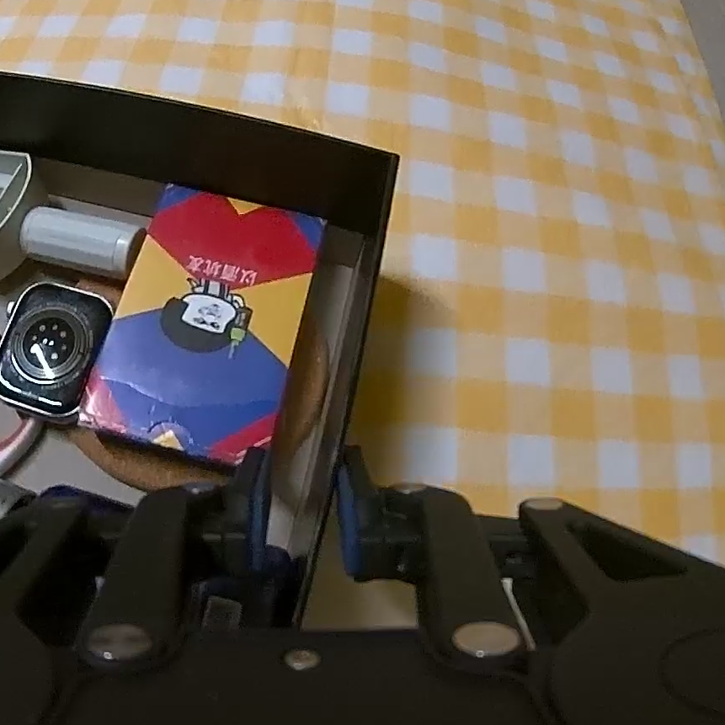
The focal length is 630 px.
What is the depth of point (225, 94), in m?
0.28
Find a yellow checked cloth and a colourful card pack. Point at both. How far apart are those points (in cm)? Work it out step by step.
Yellow checked cloth: pixel (577, 334), depth ~ 24.3 cm
Colourful card pack: pixel (193, 361), depth ~ 19.1 cm
Gap across the image ~ 14.7 cm
Depth gap = 24.3 - 19.1 = 5.2 cm
Distance = sqrt(gap across the image**2 + depth gap**2) = sqrt(14.7**2 + 5.2**2) = 15.6 cm
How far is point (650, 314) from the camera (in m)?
0.25
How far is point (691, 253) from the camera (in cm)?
26.9
